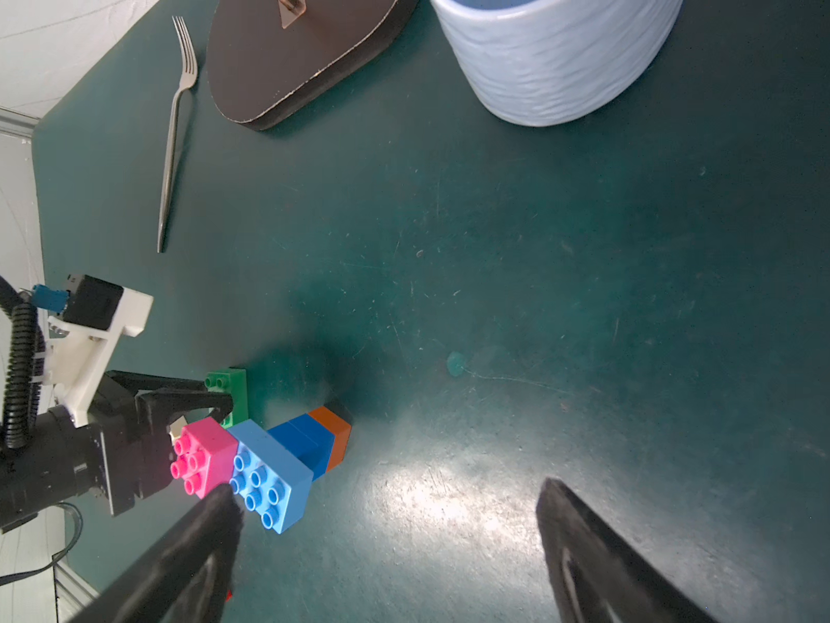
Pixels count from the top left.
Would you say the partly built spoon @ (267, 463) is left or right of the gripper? Left, that's it.
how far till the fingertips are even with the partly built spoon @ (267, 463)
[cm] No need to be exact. Approx. 9 cm.
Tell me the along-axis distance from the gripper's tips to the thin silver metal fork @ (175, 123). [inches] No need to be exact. Roughly 15 in.
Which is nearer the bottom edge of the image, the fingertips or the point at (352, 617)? The point at (352, 617) is closer to the bottom edge than the fingertips.
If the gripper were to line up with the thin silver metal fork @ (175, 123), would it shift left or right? It's left for the thin silver metal fork @ (175, 123).
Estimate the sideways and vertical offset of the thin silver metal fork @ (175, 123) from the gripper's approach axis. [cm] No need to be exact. To center the thin silver metal fork @ (175, 123) on the tool axis, the gripper moves 23 cm left and 8 cm up.
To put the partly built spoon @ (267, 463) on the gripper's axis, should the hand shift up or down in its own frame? In the tool frame, the vertical direction toward the partly built spoon @ (267, 463) is down.
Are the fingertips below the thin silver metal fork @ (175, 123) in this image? Yes.
